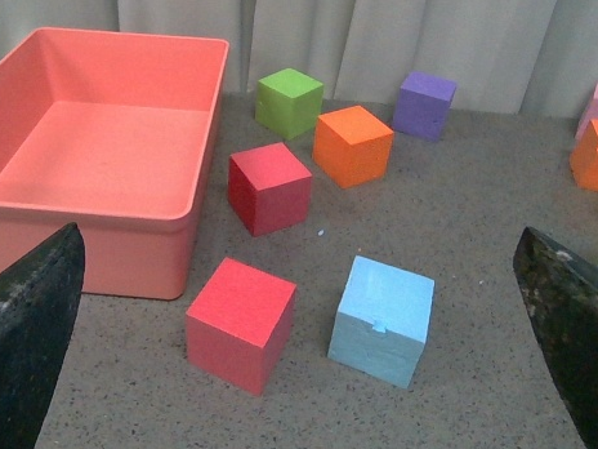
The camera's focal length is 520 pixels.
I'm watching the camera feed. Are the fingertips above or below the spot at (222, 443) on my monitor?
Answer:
Above.
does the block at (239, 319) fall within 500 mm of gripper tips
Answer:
Yep.
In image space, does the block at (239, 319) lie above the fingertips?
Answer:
Nope.
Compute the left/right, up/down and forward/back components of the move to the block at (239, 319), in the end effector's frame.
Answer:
Left: 16 mm, then down: 205 mm, then forward: 164 mm.
